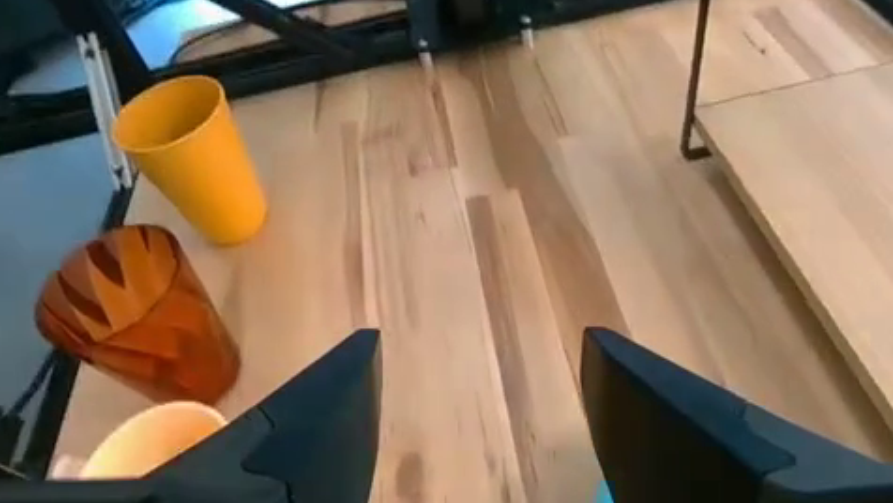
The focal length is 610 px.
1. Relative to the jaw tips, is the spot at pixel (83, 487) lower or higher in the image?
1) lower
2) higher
1
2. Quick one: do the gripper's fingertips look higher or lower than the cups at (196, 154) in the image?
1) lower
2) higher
1
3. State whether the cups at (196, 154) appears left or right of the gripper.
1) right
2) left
2
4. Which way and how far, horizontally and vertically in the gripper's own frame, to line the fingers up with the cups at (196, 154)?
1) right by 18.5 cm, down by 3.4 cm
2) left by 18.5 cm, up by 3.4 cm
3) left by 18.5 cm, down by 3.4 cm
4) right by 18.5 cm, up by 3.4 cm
3
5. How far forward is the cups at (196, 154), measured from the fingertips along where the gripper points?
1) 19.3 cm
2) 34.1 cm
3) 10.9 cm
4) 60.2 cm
2
